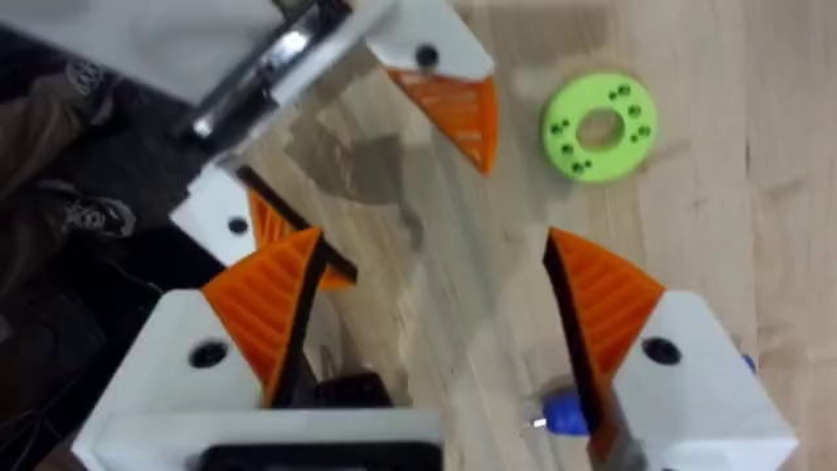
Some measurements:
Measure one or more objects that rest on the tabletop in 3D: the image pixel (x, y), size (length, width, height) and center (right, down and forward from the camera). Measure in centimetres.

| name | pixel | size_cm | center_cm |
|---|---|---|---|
| green plastic ring | [624, 94] | [8.6, 8.5, 2.1] | [14.4, -8.8, 38.5] |

